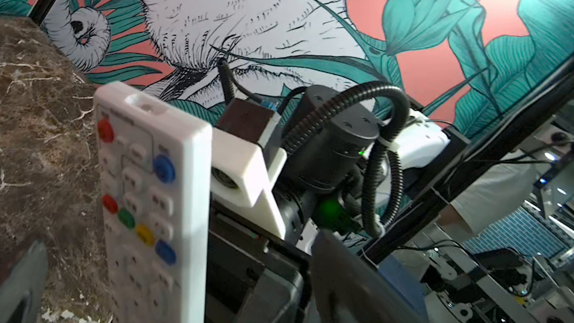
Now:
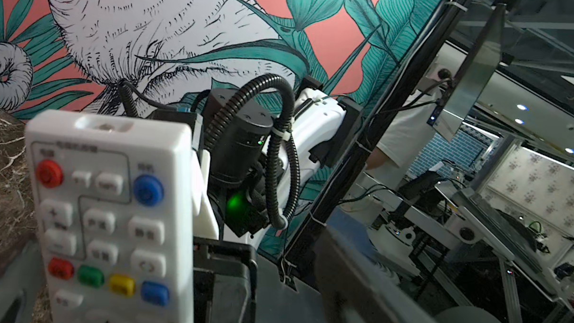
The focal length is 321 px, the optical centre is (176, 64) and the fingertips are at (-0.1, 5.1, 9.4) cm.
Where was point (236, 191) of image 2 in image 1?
[329, 196]
